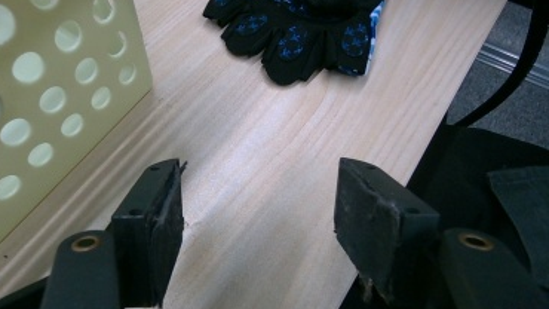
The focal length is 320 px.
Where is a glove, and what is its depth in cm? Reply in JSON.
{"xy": [312, 37], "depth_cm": 15.8}
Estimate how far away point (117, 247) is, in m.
0.068
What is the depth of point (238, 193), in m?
0.130
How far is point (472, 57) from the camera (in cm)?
16.5
